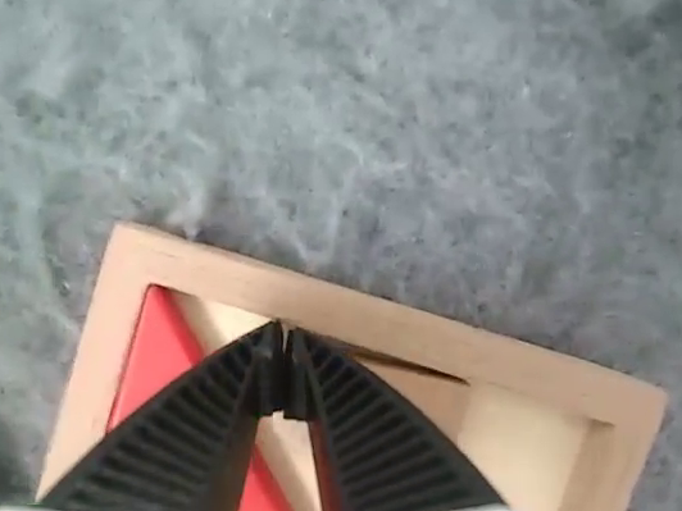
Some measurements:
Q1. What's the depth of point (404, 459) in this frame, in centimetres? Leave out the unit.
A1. 9.0

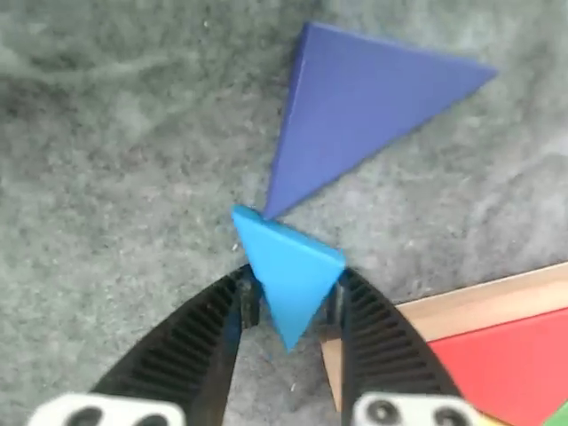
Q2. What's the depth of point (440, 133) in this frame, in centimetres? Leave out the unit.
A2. 11.0

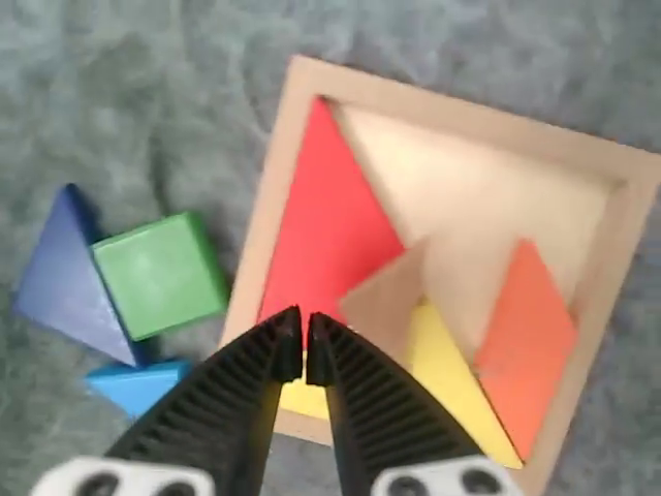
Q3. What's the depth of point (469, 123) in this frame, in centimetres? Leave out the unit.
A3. 14.8

